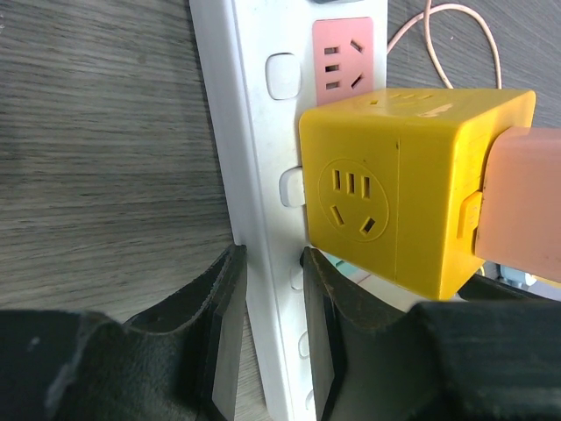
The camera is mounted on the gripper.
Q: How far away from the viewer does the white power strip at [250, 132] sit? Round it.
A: Roughly 12 centimetres.
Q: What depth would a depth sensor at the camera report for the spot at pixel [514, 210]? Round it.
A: Roughly 10 centimetres.
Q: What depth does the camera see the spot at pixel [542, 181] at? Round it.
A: Roughly 9 centimetres.
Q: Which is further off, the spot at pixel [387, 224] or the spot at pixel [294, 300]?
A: The spot at pixel [294, 300].
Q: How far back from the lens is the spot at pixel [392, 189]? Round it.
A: Roughly 11 centimetres.
